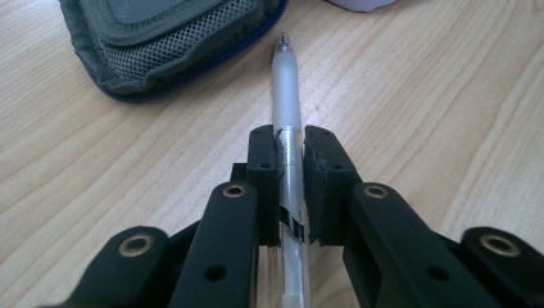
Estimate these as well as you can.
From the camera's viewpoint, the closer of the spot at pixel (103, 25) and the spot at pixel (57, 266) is the spot at pixel (57, 266).
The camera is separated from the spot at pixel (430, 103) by 12.8 centimeters.
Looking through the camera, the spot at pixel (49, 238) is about 10.3 centimeters away.
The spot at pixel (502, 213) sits 10.8 centimeters from the camera.
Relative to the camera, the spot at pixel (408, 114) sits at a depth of 12.5 centimeters.
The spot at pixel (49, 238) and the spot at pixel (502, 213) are 17.4 centimeters apart.
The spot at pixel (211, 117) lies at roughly 12.4 centimeters from the camera.
